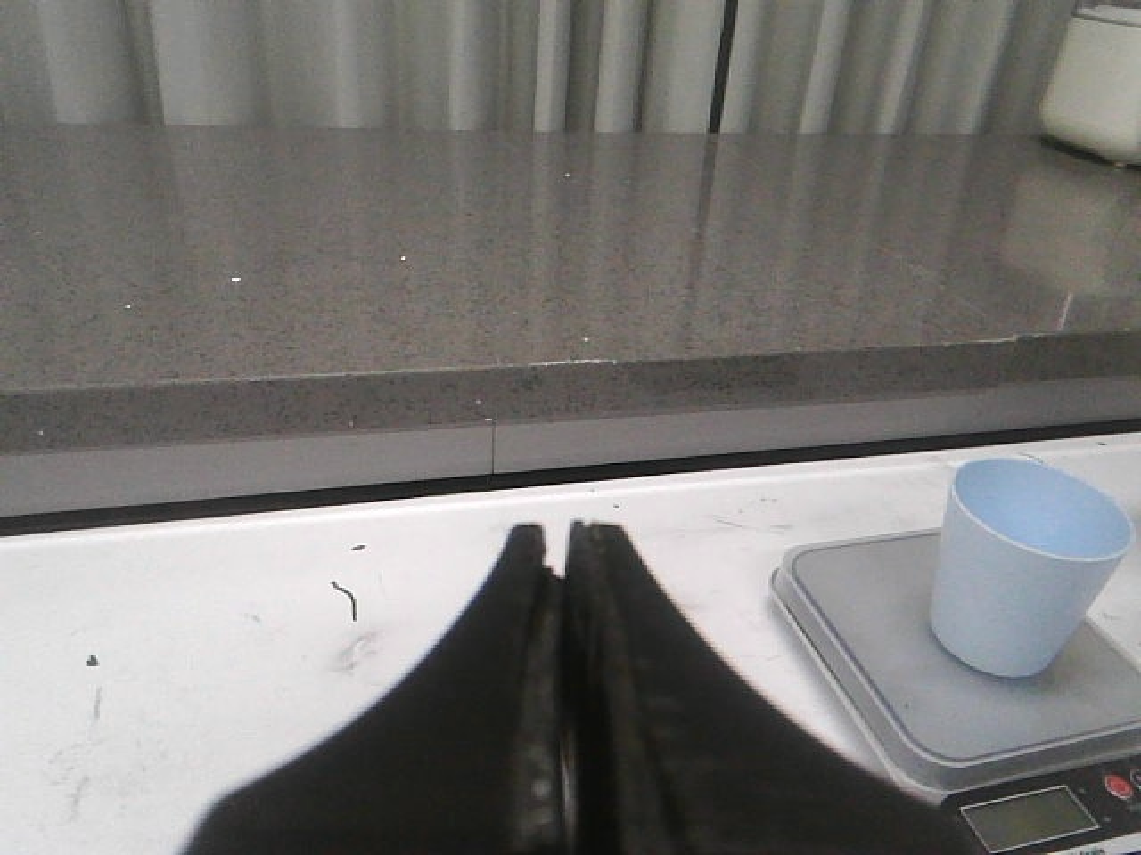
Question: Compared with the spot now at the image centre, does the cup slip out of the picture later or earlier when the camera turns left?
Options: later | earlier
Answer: earlier

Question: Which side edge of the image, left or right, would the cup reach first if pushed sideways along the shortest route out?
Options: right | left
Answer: right

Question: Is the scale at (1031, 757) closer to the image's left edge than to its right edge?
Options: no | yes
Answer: no

